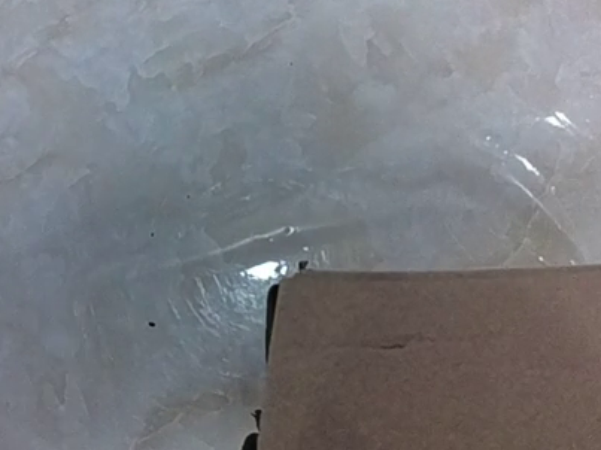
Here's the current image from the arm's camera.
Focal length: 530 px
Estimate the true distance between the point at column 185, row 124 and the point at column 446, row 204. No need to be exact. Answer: 12 cm.
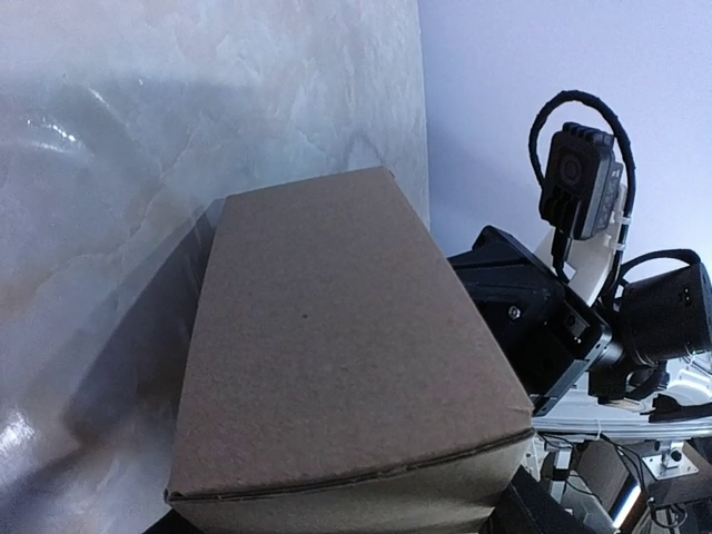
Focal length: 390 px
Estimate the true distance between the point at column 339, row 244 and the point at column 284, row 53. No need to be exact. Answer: 13 cm.
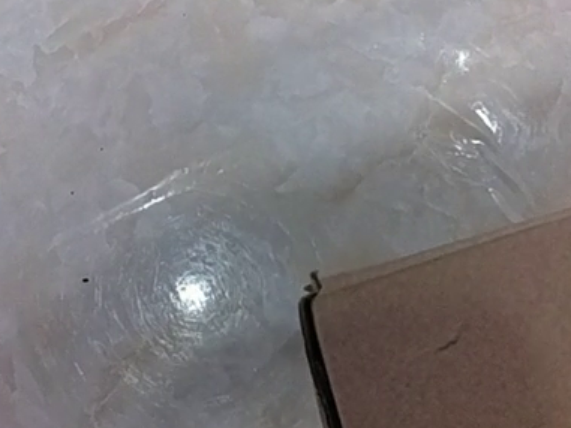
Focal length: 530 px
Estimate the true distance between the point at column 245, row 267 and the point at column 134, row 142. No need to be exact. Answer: 7 cm.
